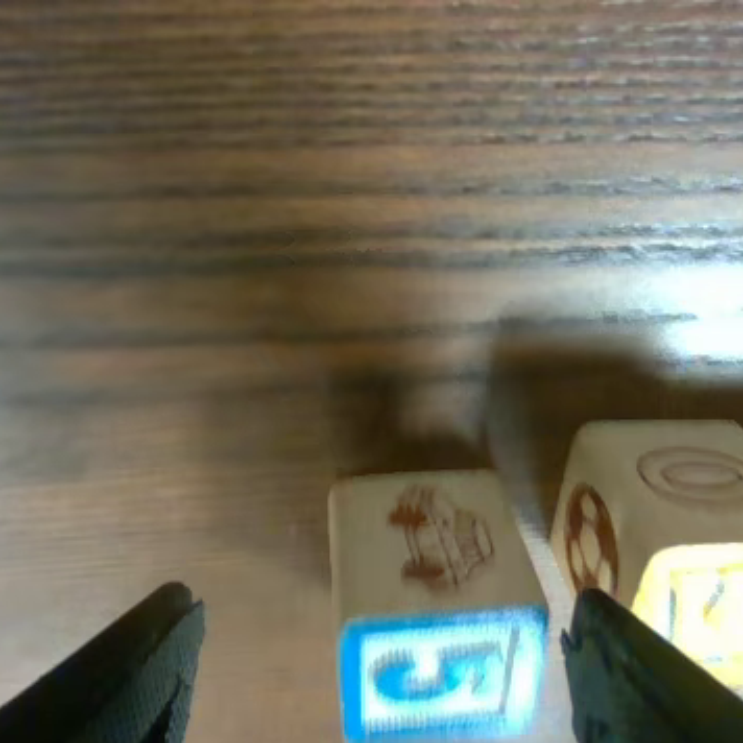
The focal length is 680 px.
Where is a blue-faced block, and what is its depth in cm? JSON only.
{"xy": [439, 595], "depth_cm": 9.3}
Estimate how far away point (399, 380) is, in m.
0.108
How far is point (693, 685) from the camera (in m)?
0.065
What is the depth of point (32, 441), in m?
0.107
